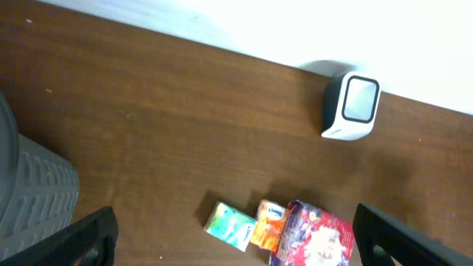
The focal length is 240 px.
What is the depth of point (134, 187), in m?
0.394
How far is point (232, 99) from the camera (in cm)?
47.2
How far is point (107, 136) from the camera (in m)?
0.399
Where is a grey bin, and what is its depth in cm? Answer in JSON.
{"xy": [38, 176], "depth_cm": 21.6}
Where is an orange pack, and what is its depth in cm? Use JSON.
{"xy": [271, 217], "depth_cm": 42.1}
